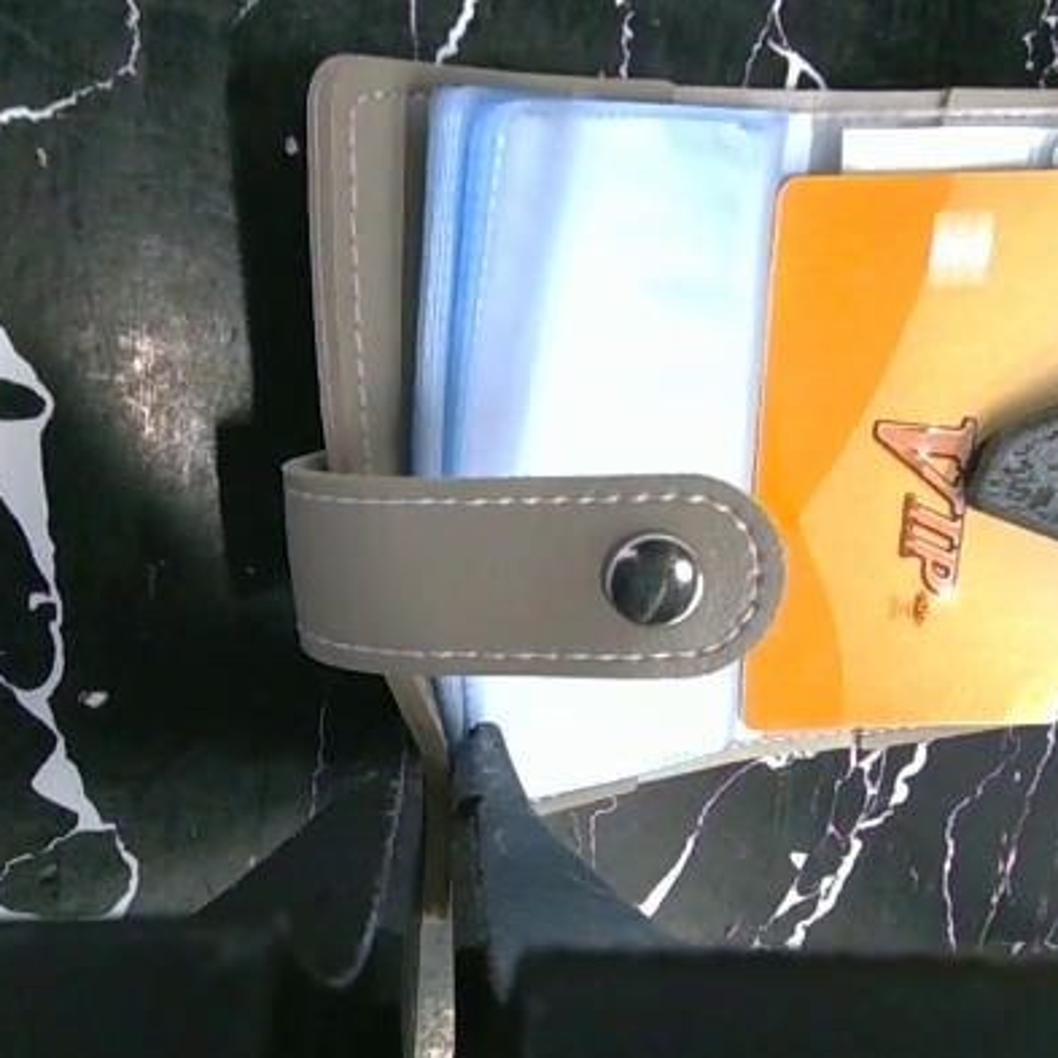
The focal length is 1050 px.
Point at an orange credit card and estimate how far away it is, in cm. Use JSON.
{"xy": [943, 302], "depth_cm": 14.9}
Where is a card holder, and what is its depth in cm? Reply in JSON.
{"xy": [418, 593], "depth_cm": 10.8}
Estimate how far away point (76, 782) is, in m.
0.133
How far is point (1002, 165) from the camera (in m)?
0.148
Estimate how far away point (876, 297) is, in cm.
14.9
